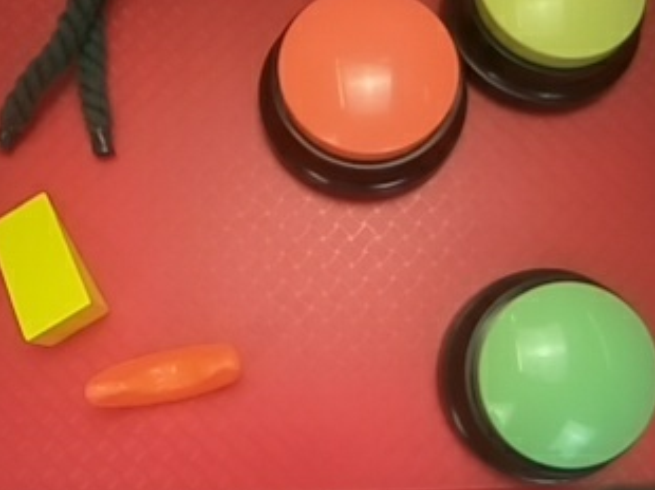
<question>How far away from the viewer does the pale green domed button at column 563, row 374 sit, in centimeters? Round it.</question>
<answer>25 centimeters</answer>
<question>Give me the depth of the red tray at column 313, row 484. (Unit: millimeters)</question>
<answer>286 millimeters</answer>
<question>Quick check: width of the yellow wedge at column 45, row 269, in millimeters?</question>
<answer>33 millimeters</answer>
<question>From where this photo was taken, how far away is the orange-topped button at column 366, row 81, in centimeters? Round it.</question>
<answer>27 centimeters</answer>
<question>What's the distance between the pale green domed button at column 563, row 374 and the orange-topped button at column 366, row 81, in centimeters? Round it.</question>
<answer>13 centimeters</answer>
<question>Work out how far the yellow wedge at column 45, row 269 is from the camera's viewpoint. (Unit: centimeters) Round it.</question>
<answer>28 centimeters</answer>
